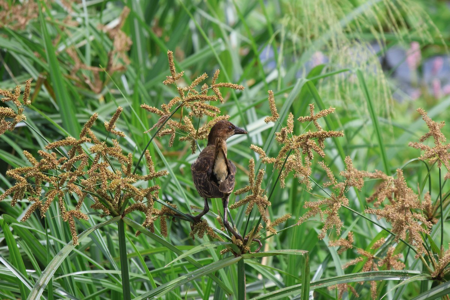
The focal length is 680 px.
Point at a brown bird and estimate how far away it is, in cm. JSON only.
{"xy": [216, 169], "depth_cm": 93.7}
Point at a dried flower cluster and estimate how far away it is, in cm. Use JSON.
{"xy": [190, 104], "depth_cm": 90.8}
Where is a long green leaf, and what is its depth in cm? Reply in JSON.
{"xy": [173, 249], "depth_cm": 93.4}
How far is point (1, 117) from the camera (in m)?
0.880
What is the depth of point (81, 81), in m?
1.677
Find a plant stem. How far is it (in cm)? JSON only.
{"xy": [441, 209], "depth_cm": 94.2}
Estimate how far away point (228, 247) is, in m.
0.930
